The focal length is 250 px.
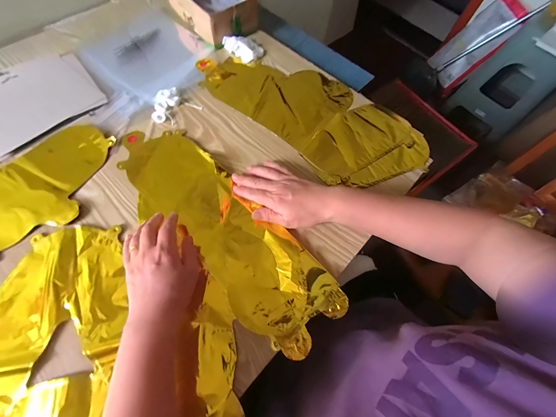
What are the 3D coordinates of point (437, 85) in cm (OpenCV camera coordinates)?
(112.1, -86.9, 177.9)

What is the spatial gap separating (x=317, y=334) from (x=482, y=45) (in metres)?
2.051

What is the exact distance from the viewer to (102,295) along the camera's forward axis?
1.115ft

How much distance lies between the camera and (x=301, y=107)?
1.637 ft

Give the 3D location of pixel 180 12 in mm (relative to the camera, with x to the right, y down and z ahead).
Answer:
(-222, -449, 577)

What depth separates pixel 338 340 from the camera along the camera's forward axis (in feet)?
1.307

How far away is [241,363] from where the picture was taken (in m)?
0.315

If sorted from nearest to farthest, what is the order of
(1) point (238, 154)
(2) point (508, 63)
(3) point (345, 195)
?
1. (3) point (345, 195)
2. (1) point (238, 154)
3. (2) point (508, 63)

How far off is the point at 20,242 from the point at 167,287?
0.260m

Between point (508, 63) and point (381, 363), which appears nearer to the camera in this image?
point (381, 363)

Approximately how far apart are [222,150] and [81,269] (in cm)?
27.5

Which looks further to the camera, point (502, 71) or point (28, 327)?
point (502, 71)

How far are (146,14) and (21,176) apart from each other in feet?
1.515

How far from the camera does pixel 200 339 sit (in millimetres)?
323

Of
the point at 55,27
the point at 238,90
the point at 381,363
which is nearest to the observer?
the point at 381,363

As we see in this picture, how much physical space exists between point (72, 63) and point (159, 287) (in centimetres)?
53.1

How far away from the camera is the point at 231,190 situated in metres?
0.413

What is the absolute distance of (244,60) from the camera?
0.556 metres

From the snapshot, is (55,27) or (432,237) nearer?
(432,237)

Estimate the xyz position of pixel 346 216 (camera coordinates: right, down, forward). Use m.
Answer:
(0.094, 0.011, 0.348)

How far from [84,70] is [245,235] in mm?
480

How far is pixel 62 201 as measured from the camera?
388mm

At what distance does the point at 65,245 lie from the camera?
36.0 centimetres
